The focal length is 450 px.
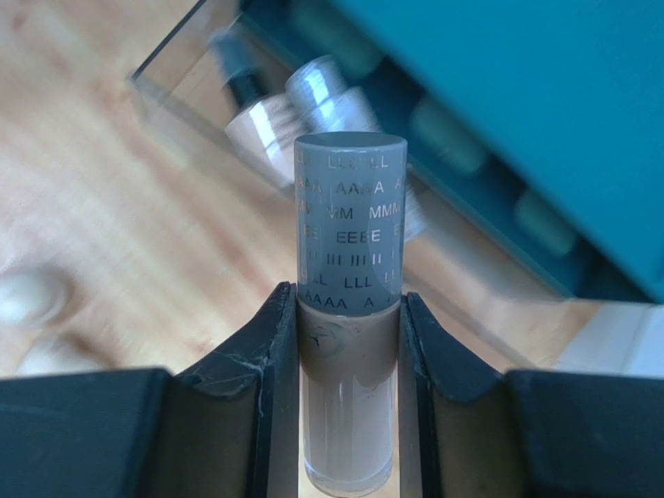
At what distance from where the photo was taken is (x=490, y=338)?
42.0 centimetres

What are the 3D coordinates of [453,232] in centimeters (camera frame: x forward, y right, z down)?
(41.3, 11.5, -1.5)

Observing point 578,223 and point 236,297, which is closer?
point 578,223

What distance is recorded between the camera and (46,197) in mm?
312

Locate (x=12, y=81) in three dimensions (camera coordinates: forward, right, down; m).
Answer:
(0.310, -0.215, -0.113)

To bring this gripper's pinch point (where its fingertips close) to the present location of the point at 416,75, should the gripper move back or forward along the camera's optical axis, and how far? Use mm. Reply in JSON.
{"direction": "forward", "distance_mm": 82}

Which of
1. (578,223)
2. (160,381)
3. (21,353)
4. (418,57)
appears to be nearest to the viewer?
(160,381)

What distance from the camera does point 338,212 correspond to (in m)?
0.104

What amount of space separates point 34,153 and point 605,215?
0.376 metres

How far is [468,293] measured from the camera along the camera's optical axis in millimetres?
415

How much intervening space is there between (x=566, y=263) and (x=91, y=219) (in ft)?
1.164

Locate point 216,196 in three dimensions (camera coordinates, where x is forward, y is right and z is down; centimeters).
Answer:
(34.8, -8.8, -4.1)

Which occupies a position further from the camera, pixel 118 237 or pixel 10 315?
pixel 118 237

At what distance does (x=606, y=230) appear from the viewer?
26.4 cm

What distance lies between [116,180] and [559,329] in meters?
0.429

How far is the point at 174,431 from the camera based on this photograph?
0.107ft

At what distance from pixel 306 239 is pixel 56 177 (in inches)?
10.94

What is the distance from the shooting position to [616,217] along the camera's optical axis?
26.7 centimetres

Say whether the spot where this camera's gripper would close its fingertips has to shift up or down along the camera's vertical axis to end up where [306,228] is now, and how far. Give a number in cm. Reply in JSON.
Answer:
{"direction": "up", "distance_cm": 2.2}

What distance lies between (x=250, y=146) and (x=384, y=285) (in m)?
0.162

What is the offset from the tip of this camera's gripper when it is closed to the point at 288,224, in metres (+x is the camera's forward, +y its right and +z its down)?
(0.215, -0.042, -0.037)

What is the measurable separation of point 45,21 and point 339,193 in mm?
329

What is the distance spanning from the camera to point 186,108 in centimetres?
34.4

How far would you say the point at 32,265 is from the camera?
12.08 inches

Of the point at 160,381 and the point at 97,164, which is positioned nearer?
the point at 160,381

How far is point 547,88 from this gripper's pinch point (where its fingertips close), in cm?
19.5

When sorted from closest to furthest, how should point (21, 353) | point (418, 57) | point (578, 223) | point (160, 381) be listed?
point (160, 381)
point (418, 57)
point (578, 223)
point (21, 353)
